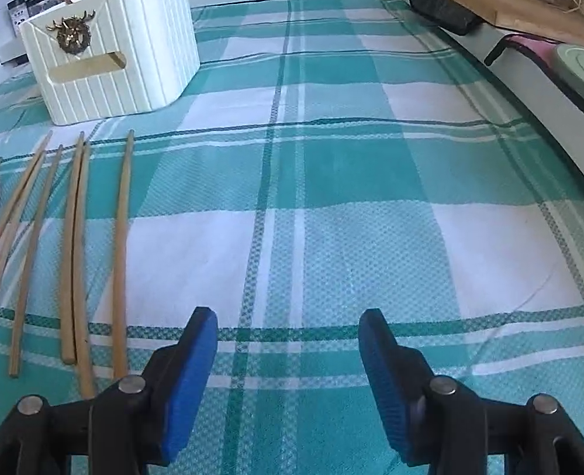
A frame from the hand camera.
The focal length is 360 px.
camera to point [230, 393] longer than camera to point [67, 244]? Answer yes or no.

No.

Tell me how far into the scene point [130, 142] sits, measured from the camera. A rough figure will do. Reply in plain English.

The depth is 27cm.

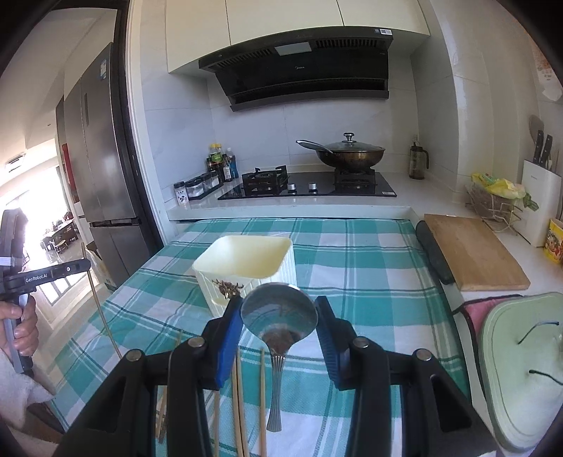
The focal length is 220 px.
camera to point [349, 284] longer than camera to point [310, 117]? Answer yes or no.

No.

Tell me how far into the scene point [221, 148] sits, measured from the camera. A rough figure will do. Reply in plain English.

The depth is 126cm.

